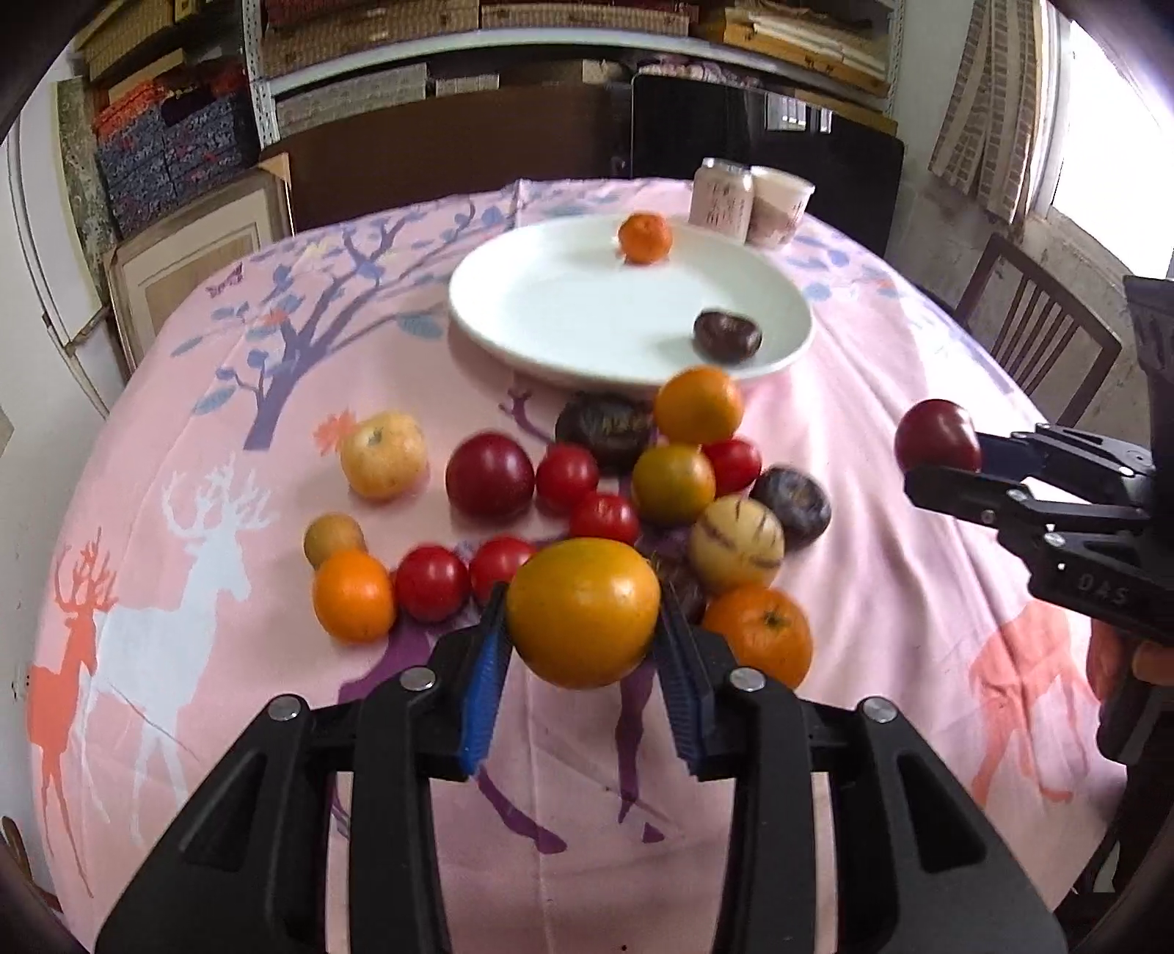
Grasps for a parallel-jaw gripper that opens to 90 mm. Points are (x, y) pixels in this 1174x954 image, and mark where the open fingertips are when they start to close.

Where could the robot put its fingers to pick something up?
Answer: [[334, 499], [447, 442]]

